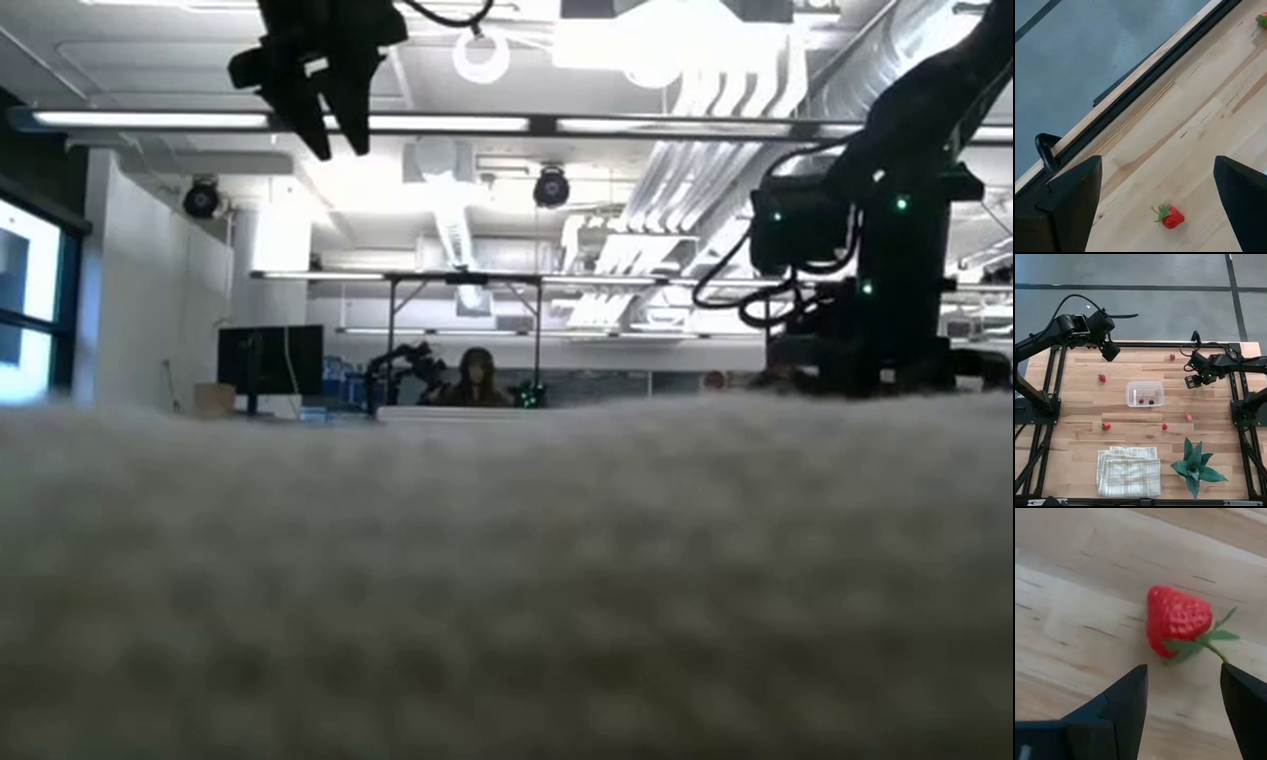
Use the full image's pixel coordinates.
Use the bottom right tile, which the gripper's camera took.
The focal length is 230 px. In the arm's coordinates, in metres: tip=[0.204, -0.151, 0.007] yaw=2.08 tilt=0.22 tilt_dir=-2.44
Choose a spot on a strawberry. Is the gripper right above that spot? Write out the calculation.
Strawberry: at (1178, 622)
Where the gripper would land: (1186, 661)
Gap right in the picture ≈ -0.004 m
Gap up in the picture ≈ 0.025 m
Picture right, in the arm's axes = (cos(yaw), sin(yaw)) = (cos(2.08), sin(2.08)) = (-0.487, 0.873)
Picture up, in the arm's axes = (-sin(yaw), cos(yaw)) = (-0.873, -0.487)
Move = gap right × picture right + gap up × picture up = -0.004 × (-0.487, 0.873) + 0.025 × (-0.873, -0.487) = (-0.020, -0.016) m
Target = tip + move = (0.204, -0.151) + (-0.020, -0.016) = (0.184, -0.167) m
Distance to move = √((-0.020)² + (-0.016)²) = 0.026 m
Lined up (within 0.02 m)? 0.026 ≥ 0.02, so no
